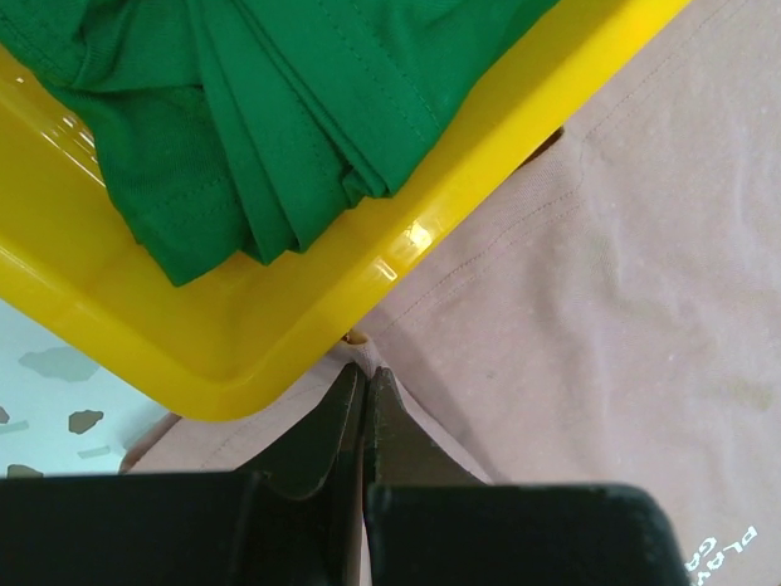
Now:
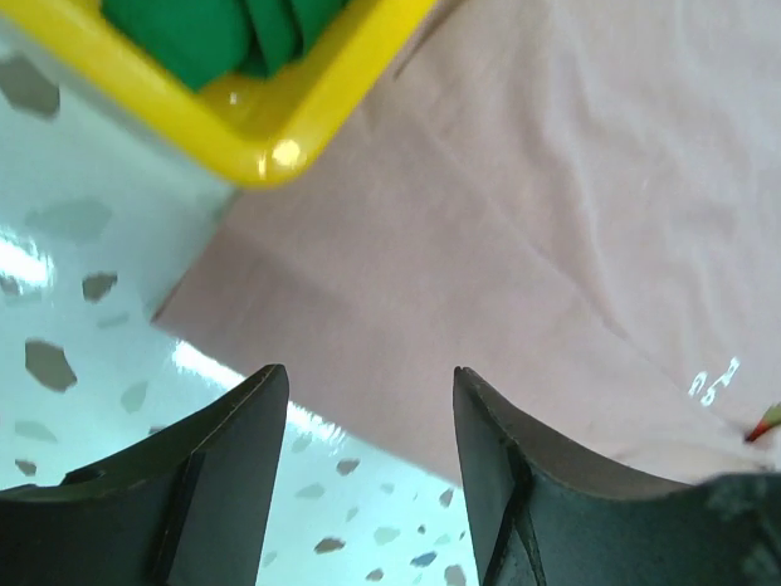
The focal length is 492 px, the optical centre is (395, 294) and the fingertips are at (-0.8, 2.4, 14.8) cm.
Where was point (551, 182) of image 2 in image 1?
[564, 354]
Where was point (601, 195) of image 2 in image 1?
[619, 368]
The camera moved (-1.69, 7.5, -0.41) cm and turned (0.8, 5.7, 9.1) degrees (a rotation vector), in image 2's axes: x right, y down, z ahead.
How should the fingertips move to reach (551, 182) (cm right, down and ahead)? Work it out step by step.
In image 1: (564, 354)
Lens distortion: small
Without the rotation = (564, 354) rotated by (-0.8, -5.7, -9.1) degrees = (519, 336)
Parallax in y = 336 - 182 = 154 px
Pixels from centre = 336 - 294 = 42 px
Depth = (focal length * move down - pixels from centre * move ahead) / parallax = (492 * 7.5 - 42 * (-0.41)) / 154 = (3690 - (-17.22)) / 154 = 3707.22 / 154 = 24.1 cm
Right of the camera = (x - centre x) * depth / focal length = (551 - 395) * 24.1 / 492 = 7.6 cm
Down from the camera = (y - centre y) * depth / focal length = (182 - 294) * 24.1 / 492 = -5.5 cm
Offset = (right, down, depth) - fingertips = (7.6, -5.5, 24.1) - (-0.8, 2.4, 14.8) = (8.4, -7.9, 9.3) cm
Would closing now pinch that exact spot? no
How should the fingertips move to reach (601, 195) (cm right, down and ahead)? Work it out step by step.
In image 1: (619, 368)
Lens distortion: small
Without the rotation = (619, 368) rotated by (-0.8, -5.7, -9.1) degrees = (572, 341)
Parallax in y = 341 - 195 = 146 px
Pixels from centre = 341 - 294 = 47 px
Depth = (focal length * move down - pixels from centre * move ahead) / parallax = (492 * 7.5 - 47 * (-0.41)) / 146 = (3690 - (-19.27)) / 146 = 3709.27 / 146 = 25.4 cm
Right of the camera = (x - centre x) * depth / focal length = (601 - 395) * 25.4 / 492 = 10.6 cm
Down from the camera = (y - centre y) * depth / focal length = (195 - 294) * 25.4 / 492 = -5.1 cm
Offset = (right, down, depth) - fingertips = (10.6, -5.1, 25.4) - (-0.8, 2.4, 14.8) = (11.4, -7.5, 10.6) cm
Would closing now pinch that exact spot? no
